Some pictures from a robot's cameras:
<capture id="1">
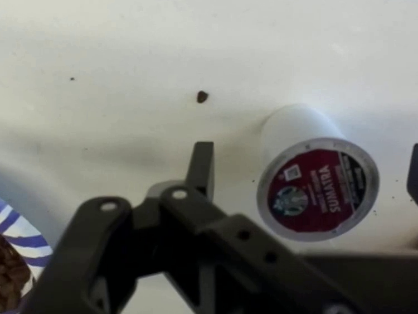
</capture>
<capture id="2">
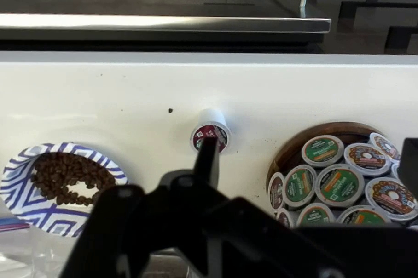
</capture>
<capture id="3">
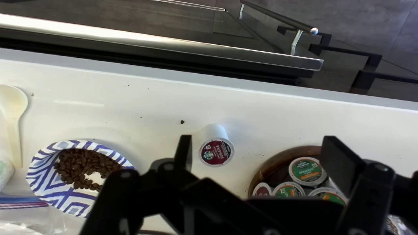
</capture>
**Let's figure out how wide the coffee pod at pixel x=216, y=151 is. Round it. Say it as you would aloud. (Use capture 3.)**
Two inches

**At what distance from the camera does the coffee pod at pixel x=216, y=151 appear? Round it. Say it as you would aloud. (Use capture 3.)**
Thirteen inches

